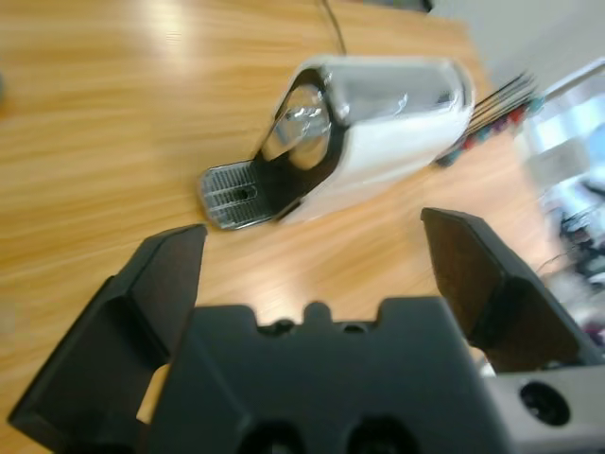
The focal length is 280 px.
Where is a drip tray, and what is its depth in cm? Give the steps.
Position in the image: (232, 194)
Edge pixels: (221, 166), (244, 226)
Span in the image = √((244 - 221)² + (226 - 166)²) = 64 px
True span ≈ 8.1 cm
Distance = focal length · true span / span in the image = 280 · 8.1 / 64 = 35.4 cm
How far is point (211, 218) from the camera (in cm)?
36.4
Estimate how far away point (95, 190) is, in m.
0.309
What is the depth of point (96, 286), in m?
0.291
